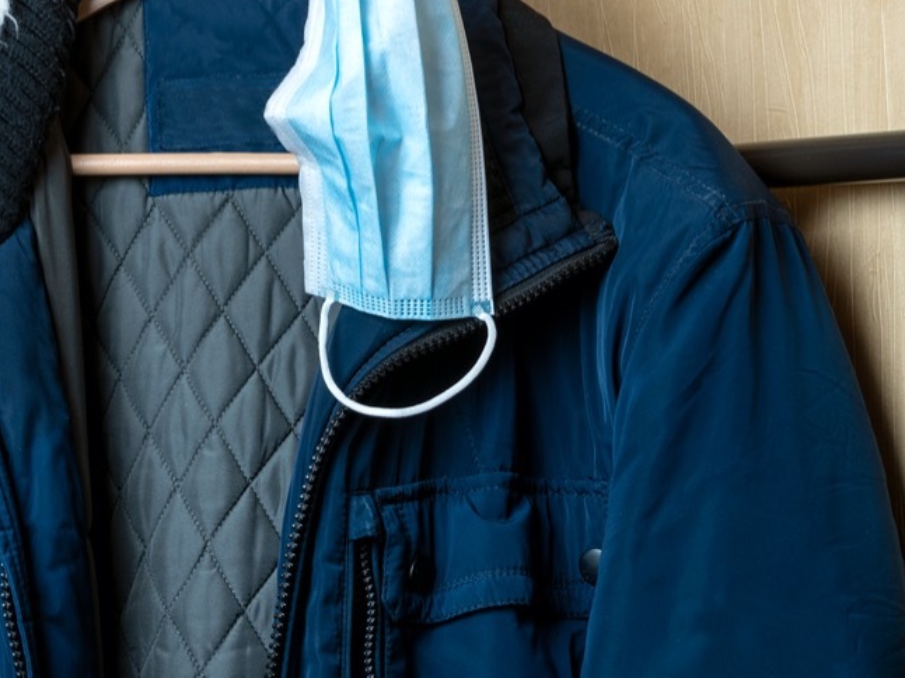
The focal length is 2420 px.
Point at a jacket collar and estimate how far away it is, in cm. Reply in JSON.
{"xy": [39, 59], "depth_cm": 107.4}
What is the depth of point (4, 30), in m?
1.08
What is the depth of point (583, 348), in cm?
107.6
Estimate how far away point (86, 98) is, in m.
1.15
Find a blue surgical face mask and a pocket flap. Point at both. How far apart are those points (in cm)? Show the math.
Blue surgical face mask: pixel (385, 126), depth ≈ 99.5 cm
Pocket flap: pixel (485, 548), depth ≈ 105.2 cm
Difference in the image plane ≈ 18.9 cm
Depth difference = 105.2 - 99.5 = 5.7 cm
Straight-line distance = sqrt(difference in the image plane^2 + depth difference^2) = sqrt(18.9^2 + 5.7^2) = 19.7 cm
